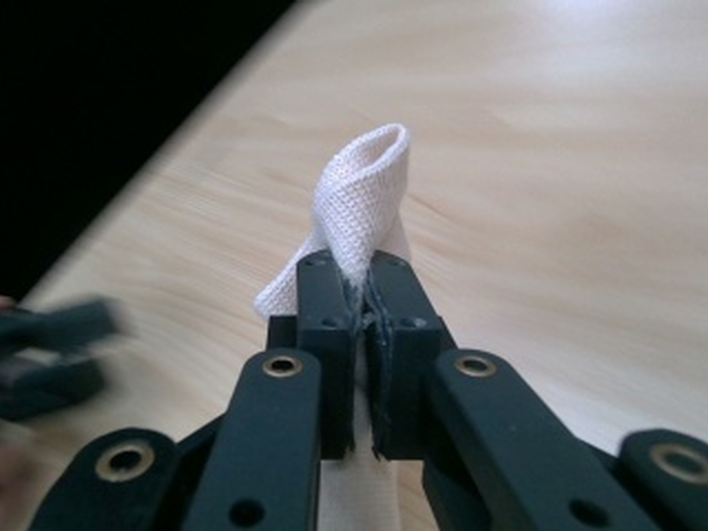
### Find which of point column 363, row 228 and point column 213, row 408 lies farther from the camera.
Point column 213, row 408.

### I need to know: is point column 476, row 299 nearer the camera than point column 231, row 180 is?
Yes.

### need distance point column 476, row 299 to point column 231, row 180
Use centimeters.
22.5 cm.

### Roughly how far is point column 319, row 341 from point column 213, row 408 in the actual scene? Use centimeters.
17.1 cm.

